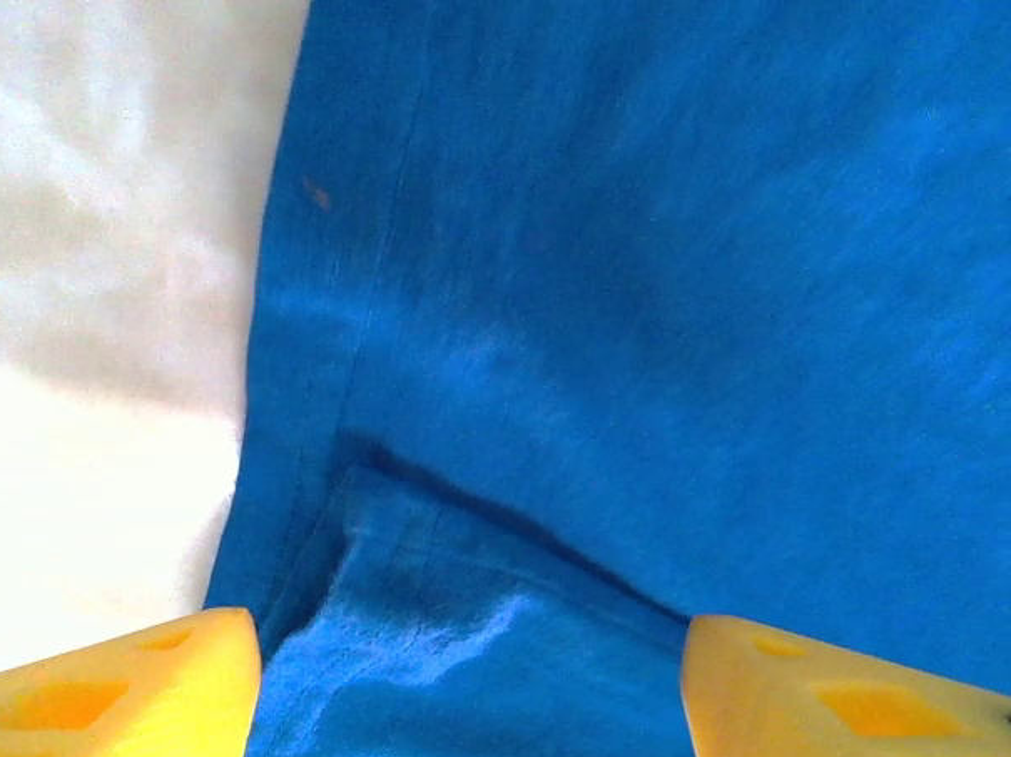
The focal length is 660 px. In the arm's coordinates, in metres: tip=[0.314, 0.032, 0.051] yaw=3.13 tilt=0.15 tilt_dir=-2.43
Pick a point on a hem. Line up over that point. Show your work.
Hem: pixel (301, 485)
Spot straight below the gripper: (452, 536)
Offset right in the image ≈ -0.028 m
Offset up in the image ≈ 0.009 m
Image right, in the arm's axes = (cos(yaw), sin(yaw)) = (cos(3.13), sin(3.13)) = (-1.000, 0.012)
Image up, in the arm's axes = (-sin(yaw), cos(yaw)) = (-0.012, -1.000)
Move = offset right * image right + offset up * image up = -0.028 * (-1.000, 0.012) + 0.009 * (-0.012, -1.000) = (0.028, -0.009) m
Target = tip + move = (0.314, 0.032) + (0.028, -0.009) = (0.342, 0.023) m
Distance to move = sqrt(0.028^2 + (-0.009)^2) = 0.029 m
Already lined up (within 0.02 m)? 0.029 >= 0.02, so no
